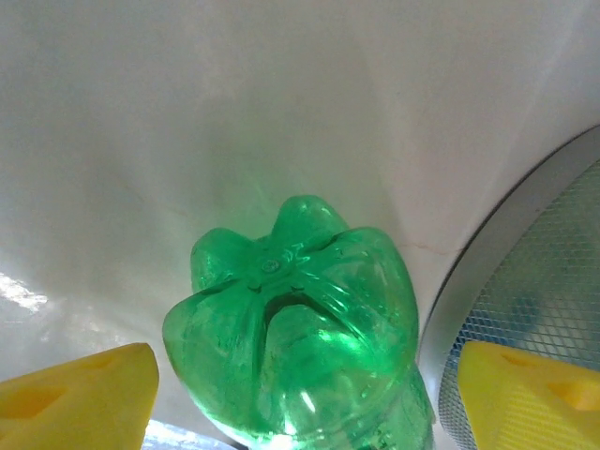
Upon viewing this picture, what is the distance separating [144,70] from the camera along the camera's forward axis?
0.086 metres

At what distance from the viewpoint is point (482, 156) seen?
5.74 inches

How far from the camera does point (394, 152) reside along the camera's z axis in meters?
0.127

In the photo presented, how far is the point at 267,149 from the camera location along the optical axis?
0.351ft

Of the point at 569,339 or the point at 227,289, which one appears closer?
the point at 227,289

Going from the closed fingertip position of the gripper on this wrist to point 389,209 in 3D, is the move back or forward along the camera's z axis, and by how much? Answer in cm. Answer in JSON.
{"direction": "forward", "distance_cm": 4.4}

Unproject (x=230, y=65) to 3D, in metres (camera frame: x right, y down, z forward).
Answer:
(-0.018, -0.040, 0.093)

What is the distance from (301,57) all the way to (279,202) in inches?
1.68

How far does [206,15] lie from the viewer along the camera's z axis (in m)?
0.086

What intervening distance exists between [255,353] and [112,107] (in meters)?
0.066

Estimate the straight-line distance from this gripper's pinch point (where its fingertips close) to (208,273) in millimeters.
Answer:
34

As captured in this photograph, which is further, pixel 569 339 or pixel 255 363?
pixel 569 339

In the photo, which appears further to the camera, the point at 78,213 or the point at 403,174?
the point at 403,174

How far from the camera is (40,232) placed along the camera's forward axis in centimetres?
9.1

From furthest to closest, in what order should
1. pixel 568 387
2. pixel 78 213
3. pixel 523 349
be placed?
pixel 523 349, pixel 78 213, pixel 568 387

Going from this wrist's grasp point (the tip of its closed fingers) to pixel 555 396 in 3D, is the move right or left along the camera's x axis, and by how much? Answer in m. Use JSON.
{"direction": "right", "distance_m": 0.043}

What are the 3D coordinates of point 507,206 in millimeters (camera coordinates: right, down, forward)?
(91, -8, 161)

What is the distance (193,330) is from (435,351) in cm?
13.5

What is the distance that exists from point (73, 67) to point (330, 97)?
65 mm

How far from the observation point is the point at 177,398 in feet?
0.445

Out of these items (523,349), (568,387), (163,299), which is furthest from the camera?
(523,349)

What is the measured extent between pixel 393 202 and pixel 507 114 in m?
0.057

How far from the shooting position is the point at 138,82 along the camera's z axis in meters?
0.086

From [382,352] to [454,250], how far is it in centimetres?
9.6

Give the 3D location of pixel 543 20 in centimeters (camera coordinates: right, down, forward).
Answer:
(8.5, -7.2, 12.8)

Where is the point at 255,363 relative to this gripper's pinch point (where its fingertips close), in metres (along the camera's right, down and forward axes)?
(-0.012, -0.004, -0.011)

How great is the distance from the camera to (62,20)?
0.075m
